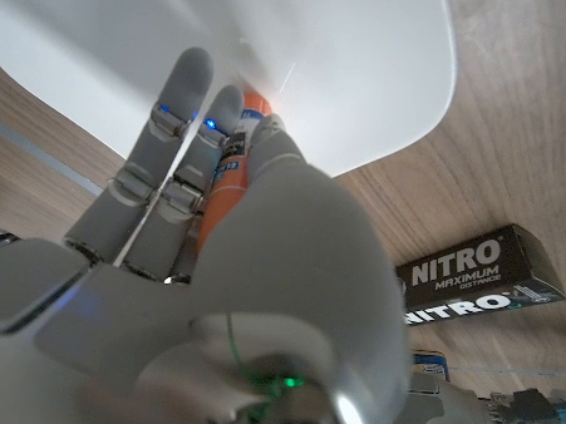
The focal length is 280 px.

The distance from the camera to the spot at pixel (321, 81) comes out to 15 centimeters.
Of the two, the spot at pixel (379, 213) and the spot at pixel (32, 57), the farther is the spot at pixel (379, 213).
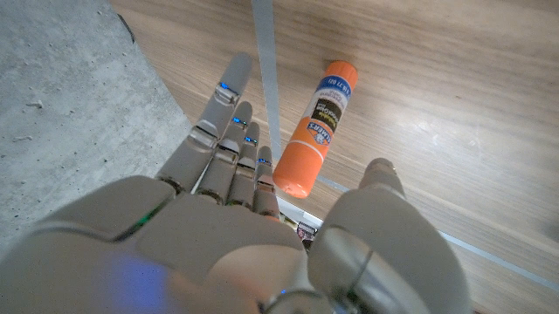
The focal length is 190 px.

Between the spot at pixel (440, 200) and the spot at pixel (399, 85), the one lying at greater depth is the spot at pixel (440, 200).
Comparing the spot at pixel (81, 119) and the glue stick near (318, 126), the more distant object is the spot at pixel (81, 119).
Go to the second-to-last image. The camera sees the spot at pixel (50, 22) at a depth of 13 centimeters.
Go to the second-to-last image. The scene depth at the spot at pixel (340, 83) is 15 centimeters.
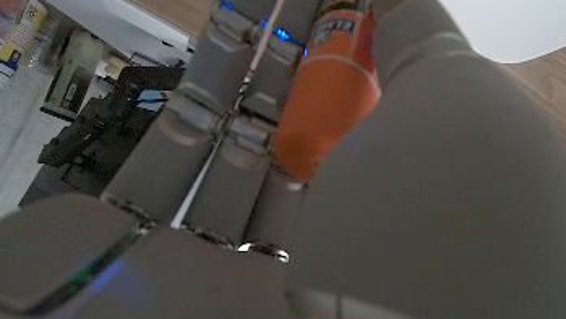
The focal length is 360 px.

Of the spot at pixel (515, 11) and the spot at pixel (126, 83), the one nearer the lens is the spot at pixel (515, 11).
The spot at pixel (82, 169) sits 97 centimeters from the camera.
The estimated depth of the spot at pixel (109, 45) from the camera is 107 centimeters.
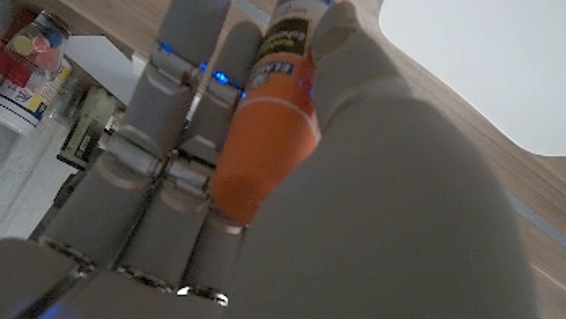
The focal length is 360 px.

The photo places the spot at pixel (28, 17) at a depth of 78 centimeters.
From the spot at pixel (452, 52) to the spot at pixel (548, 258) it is 41 centimeters.
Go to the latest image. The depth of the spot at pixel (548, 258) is 53 centimeters.
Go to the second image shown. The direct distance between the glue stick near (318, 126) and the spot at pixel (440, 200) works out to 20 centimeters.
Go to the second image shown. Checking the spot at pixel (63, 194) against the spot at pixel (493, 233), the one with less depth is the spot at pixel (493, 233).
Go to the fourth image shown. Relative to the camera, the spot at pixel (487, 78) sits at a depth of 29 centimeters.
